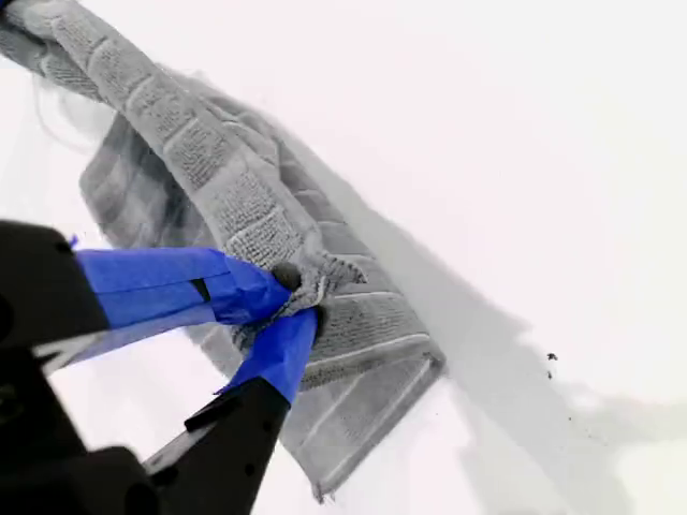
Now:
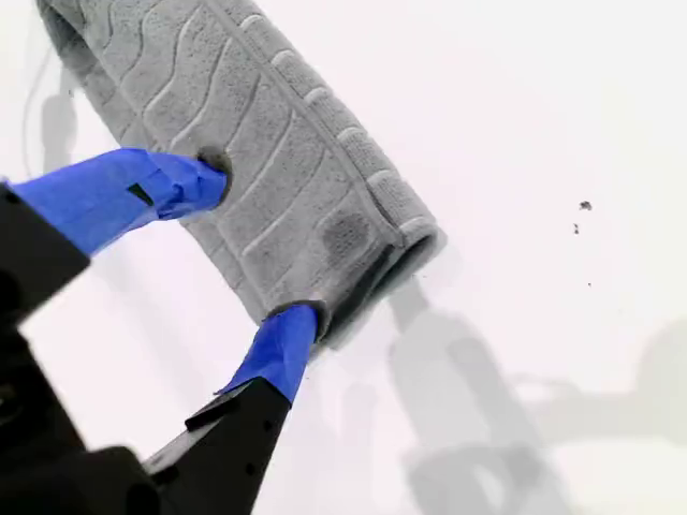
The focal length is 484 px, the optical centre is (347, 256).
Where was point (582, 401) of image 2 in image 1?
out of view
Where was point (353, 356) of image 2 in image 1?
[383, 496]
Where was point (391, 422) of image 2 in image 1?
out of view
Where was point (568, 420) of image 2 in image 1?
out of view
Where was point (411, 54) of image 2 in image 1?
[401, 246]
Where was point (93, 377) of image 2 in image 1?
out of view
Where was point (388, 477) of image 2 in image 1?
out of view
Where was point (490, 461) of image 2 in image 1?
out of view
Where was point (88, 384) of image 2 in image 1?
out of view
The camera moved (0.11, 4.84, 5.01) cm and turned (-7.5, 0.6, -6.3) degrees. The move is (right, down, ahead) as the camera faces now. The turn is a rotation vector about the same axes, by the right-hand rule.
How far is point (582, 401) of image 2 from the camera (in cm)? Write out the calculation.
Match in image 1: out of view, so can't triangulate
Depth by eye ≈ 17.9 cm
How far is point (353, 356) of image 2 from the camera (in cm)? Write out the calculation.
Match in image 1: (383, 496)
Lens distortion: small
Without the rotation = (383, 496) rotated by (7.5, -0.6, 6.3) degrees = (354, 424)
Parallax in y = 424 - 356 = 68 px
Pixels from centre = 424 - 256 = 168 px
Depth = (focal length * move down - pixels from centre * move ahead) / parallax = (484 * 4.84 - 168 * 5.01) / 68 = (2342.56 - 841.68) / 68 = 1500.88 / 68 = 22.1 cm
